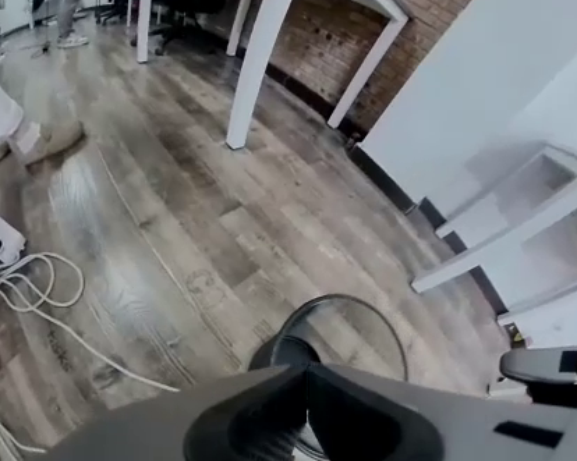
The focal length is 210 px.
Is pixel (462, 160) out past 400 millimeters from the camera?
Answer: yes
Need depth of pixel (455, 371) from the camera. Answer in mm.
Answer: 590 millimeters
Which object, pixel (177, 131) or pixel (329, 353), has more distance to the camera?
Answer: pixel (177, 131)
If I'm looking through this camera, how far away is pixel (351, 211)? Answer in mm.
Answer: 862 millimeters
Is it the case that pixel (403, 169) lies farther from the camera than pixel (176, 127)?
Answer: yes
